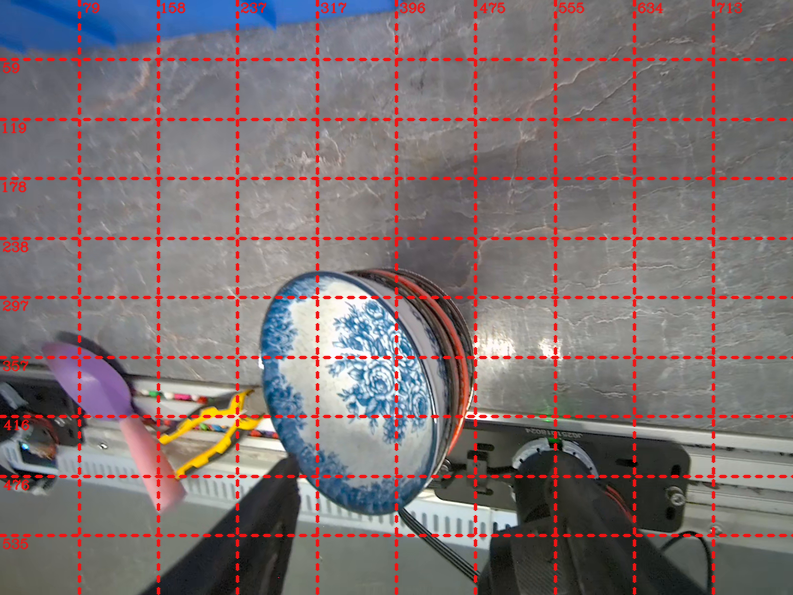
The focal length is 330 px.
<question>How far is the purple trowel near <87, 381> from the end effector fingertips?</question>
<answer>0.439 m, roughly.</answer>
